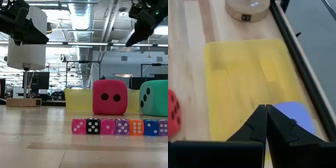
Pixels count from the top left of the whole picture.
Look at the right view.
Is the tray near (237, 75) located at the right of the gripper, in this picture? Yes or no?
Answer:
no
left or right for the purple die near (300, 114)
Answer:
right
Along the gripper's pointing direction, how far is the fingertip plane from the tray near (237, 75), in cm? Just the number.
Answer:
27.2
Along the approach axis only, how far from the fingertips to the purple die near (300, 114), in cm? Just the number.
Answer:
14.1
